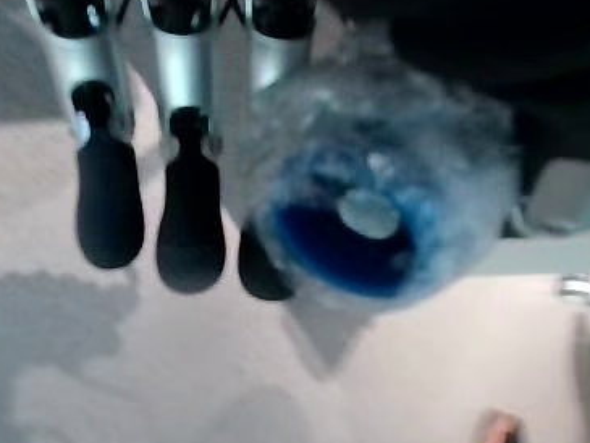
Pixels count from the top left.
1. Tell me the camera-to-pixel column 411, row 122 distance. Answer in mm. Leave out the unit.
131
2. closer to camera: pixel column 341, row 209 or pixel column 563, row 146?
pixel column 563, row 146
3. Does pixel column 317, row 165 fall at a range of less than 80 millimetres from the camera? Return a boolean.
False
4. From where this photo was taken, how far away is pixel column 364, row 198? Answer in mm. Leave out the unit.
136
